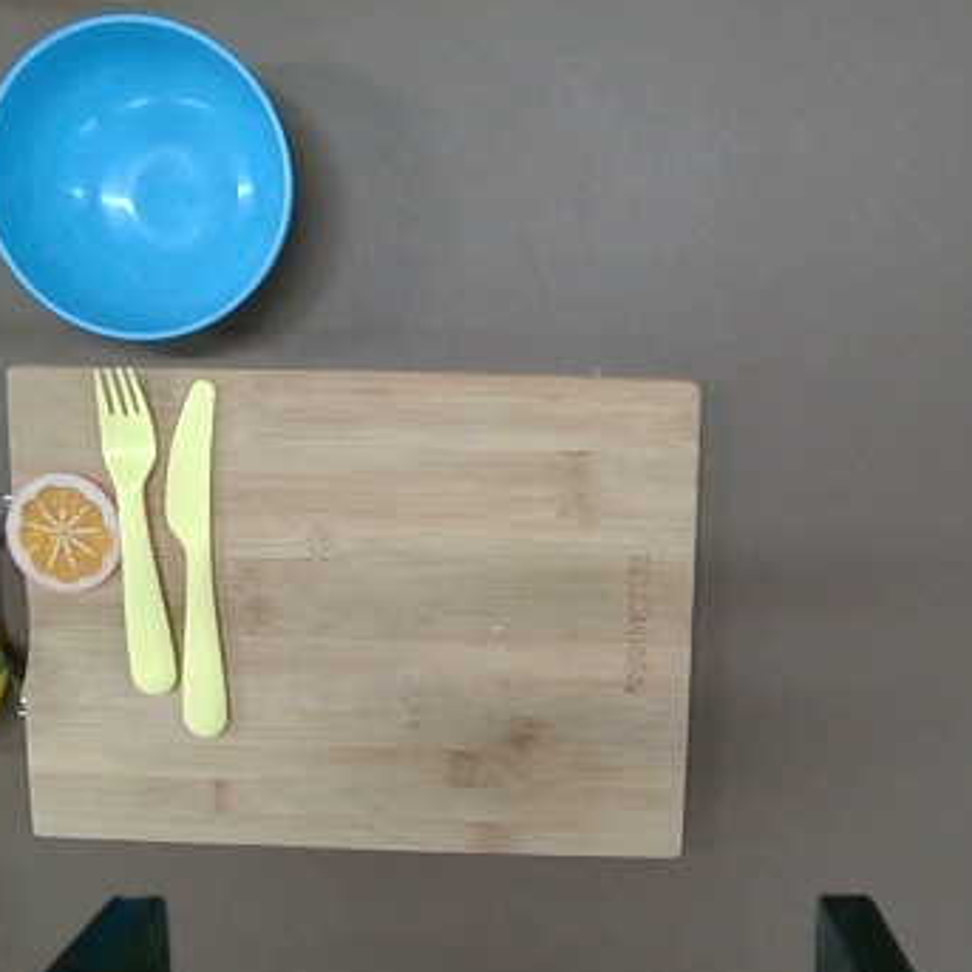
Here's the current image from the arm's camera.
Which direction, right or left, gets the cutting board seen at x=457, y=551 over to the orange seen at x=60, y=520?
left

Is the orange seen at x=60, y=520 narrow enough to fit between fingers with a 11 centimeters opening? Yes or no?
Yes

